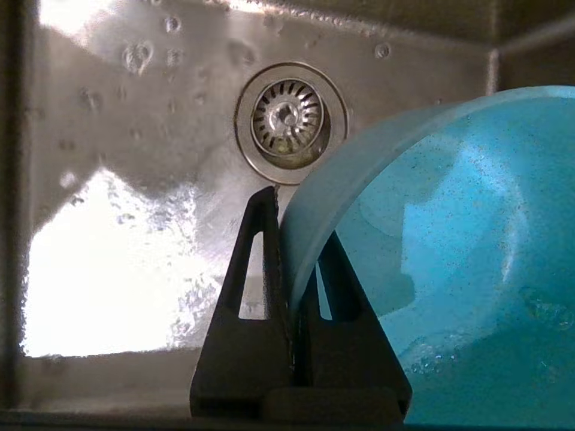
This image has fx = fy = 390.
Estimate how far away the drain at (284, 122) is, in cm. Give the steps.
Physical size ≈ 11.1 cm
Edges: (246, 159), (328, 80)
Apparent size = √((328 − 246)² + (159 − 80)²) = 114 px
Depth = focal length × physical size / apparent size = 390 × 11.1 / 114 = 38.0 cm
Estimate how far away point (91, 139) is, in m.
0.326
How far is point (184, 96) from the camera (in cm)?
34.3
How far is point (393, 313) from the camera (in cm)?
15.6
